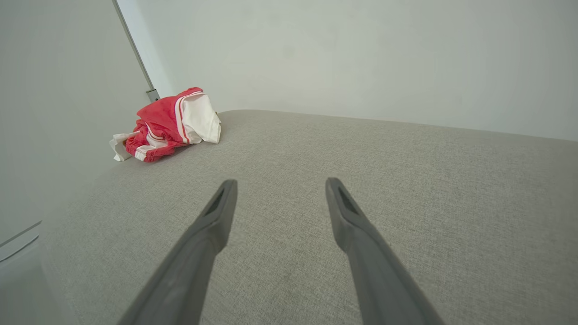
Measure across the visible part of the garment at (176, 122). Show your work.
Actual size ≈ 20.6 cm
Edge pixels: (110, 142), (214, 112)
Apparent size = √((214 - 110)² + (142 - 112)²) = 108 px
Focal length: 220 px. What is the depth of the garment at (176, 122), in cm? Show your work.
Depth = focal length × actual size / apparent size = 220 × 20.6 / 108 = 42.0 cm
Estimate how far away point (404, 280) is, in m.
0.06
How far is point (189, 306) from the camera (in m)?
0.06
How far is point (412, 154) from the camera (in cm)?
26.8
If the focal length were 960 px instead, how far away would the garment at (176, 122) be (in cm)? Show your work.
Depth = focal length × actual size / apparent size = 960 × 20.6 / 108 = 183.1 cm
